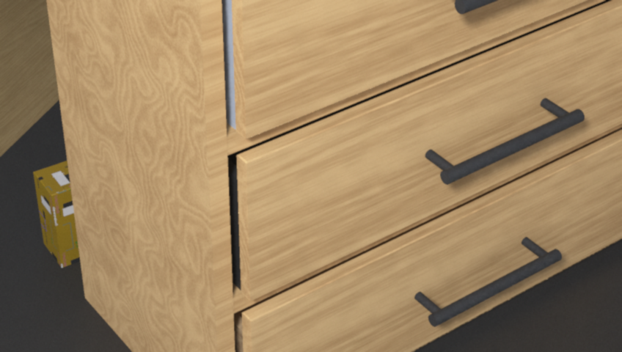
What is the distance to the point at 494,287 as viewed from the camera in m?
1.080

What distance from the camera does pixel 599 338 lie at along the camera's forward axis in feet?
3.784

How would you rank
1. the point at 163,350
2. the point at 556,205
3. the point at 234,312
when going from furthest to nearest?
1. the point at 556,205
2. the point at 163,350
3. the point at 234,312

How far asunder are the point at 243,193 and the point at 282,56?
4.17 inches

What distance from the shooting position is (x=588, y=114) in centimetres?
109.6

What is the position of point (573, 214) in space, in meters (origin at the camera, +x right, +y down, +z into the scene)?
(0.233, 0.034, 1.163)

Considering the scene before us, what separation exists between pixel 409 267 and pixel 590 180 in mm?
208

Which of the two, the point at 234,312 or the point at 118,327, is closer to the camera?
the point at 234,312

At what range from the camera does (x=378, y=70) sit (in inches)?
35.76

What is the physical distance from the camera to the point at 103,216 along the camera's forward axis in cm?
107.4

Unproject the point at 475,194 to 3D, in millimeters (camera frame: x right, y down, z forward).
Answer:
(136, 15, 1077)

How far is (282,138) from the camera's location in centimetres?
89.7

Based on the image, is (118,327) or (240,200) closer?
(240,200)

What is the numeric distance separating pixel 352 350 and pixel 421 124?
0.208 meters

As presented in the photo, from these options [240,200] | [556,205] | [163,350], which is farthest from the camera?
[556,205]

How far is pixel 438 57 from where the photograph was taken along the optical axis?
94.1cm

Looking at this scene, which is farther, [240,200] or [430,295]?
[430,295]

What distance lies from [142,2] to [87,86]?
154 millimetres

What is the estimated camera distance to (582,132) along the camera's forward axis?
1105mm

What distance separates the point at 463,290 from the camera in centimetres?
111.6

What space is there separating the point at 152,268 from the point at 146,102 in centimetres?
16.3

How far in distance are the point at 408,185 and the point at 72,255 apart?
380 mm

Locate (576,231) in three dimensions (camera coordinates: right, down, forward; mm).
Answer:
(240, 50, 1181)
